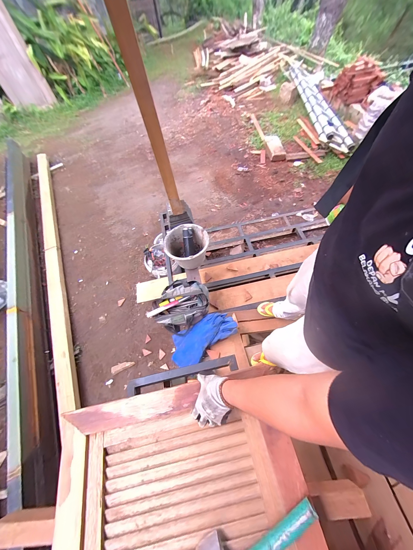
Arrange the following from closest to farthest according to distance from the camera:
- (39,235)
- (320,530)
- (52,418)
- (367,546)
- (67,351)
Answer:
1. (320,530)
2. (367,546)
3. (52,418)
4. (67,351)
5. (39,235)

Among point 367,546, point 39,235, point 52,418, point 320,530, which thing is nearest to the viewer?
point 320,530

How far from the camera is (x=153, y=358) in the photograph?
170.9 cm

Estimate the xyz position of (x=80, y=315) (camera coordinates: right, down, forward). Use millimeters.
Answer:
(-1235, 397, 1941)

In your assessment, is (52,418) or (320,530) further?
(52,418)

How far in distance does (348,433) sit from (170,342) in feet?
5.647

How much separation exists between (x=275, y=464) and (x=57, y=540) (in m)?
0.525

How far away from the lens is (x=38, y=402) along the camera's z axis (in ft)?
4.954

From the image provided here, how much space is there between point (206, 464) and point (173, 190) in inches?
49.27

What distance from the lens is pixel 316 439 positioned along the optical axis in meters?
0.256

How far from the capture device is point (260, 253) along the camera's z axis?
6.027ft

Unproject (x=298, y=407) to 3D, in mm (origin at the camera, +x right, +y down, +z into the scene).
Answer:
(128, 184, 275)

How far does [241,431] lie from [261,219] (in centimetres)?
217.8

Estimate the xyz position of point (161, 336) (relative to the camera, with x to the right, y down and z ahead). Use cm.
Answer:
(-40.9, 56.3, 181.0)

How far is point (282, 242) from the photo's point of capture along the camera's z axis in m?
2.152

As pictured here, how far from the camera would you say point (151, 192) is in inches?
103.93

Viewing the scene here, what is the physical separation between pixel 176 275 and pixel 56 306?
1301 millimetres

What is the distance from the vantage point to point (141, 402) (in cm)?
54.6

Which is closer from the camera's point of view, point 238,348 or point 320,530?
point 320,530

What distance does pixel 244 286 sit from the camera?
4.957ft

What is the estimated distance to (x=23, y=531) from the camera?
499mm

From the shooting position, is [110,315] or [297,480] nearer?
[297,480]

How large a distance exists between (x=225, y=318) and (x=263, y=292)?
491 mm
